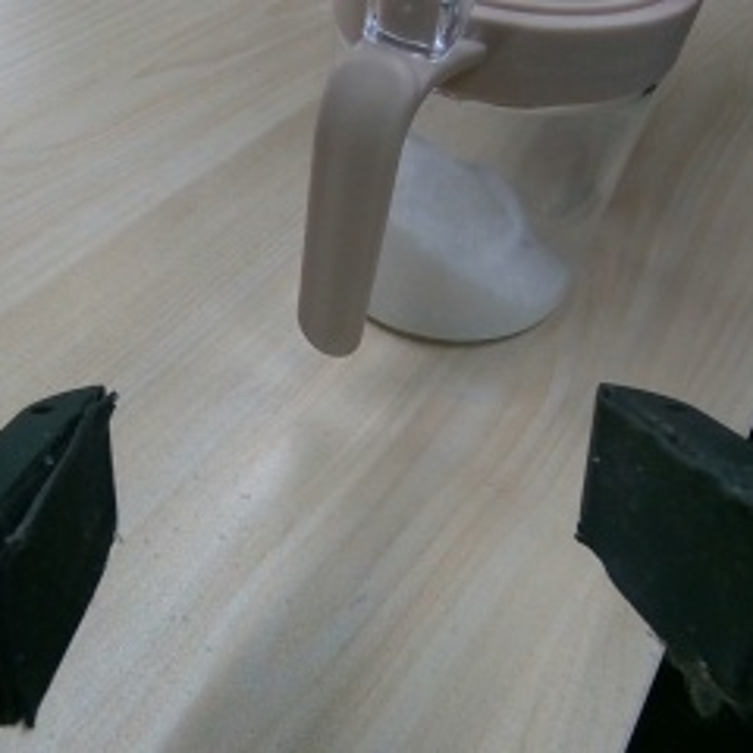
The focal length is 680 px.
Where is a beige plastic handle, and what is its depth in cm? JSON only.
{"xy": [384, 80], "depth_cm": 12.5}
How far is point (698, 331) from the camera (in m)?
0.211
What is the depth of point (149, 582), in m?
0.155
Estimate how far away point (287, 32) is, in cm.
32.6
